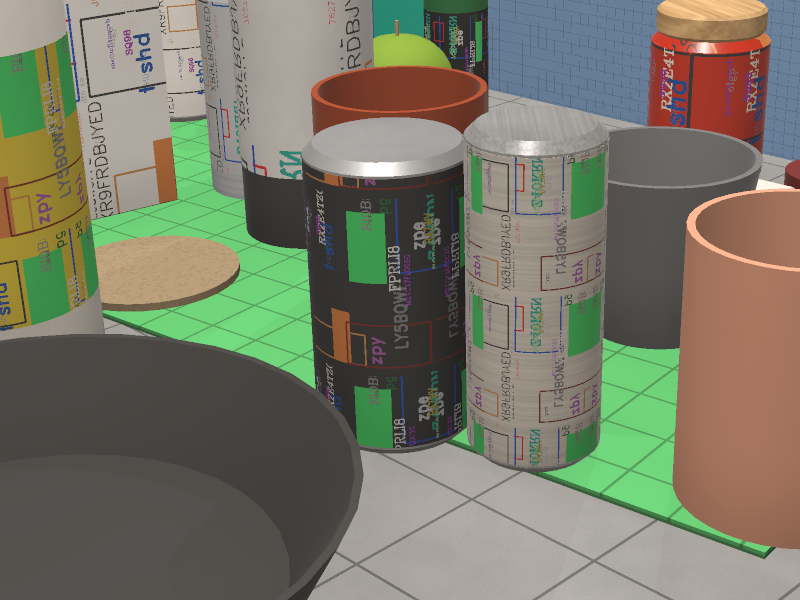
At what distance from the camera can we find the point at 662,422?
22.98 inches

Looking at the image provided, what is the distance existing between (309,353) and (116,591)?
19.3 centimetres

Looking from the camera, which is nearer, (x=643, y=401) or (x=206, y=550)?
(x=206, y=550)

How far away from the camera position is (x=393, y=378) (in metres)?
0.549

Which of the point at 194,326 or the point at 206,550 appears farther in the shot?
the point at 194,326

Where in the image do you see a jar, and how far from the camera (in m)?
(711, 67), 0.809 m

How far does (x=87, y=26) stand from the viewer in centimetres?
78.4

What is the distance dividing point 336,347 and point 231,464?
6.1 cm

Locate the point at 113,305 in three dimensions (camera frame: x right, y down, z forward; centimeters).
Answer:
(-14.2, 0.3, 70.3)

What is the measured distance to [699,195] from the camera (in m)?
0.604

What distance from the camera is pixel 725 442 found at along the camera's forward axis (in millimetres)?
494

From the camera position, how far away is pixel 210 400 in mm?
559

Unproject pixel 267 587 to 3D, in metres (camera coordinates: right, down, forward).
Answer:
(-0.045, 0.098, 0.484)

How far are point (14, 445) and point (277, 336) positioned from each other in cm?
14.6

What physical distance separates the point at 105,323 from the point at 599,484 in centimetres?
27.7

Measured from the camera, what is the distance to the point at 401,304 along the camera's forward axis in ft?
1.760

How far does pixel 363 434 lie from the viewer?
562mm

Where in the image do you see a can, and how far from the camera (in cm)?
(388, 278), 53.2 cm

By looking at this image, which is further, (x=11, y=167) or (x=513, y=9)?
(x=513, y=9)
